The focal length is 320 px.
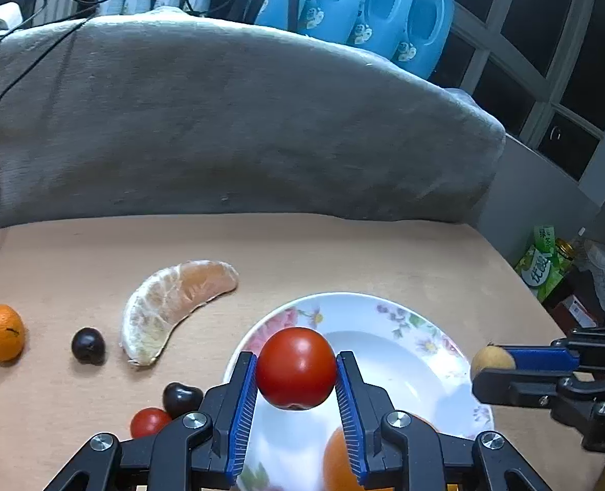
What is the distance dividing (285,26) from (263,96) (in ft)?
0.916

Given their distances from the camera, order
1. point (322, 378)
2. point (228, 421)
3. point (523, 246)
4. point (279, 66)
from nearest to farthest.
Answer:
point (228, 421)
point (322, 378)
point (279, 66)
point (523, 246)

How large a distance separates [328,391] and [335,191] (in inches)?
10.72

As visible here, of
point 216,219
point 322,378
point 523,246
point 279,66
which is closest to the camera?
point 322,378

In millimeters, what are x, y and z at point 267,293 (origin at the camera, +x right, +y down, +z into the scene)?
(-28, 38, 250)

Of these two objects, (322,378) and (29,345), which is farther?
(29,345)

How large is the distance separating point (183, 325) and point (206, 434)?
0.145 meters

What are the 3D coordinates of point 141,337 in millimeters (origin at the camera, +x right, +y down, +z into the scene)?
(-99, 55, 170)

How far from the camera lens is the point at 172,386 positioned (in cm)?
15.2

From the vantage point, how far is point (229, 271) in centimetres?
23.9

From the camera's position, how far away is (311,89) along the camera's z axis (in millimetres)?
262

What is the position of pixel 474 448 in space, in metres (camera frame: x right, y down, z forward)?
(0.046, 0.052, 0.061)

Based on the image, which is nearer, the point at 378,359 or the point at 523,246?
the point at 378,359

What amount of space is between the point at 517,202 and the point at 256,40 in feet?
1.794

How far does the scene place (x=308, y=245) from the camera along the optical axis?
314mm

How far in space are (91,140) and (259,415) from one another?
0.821 feet

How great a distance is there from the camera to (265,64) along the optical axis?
0.233 meters

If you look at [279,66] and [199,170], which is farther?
[199,170]

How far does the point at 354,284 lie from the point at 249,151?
0.514 ft

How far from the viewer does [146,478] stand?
57 mm

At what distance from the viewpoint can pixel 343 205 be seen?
1.212 feet

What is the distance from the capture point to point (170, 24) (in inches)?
7.27

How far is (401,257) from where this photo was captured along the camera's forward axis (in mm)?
341
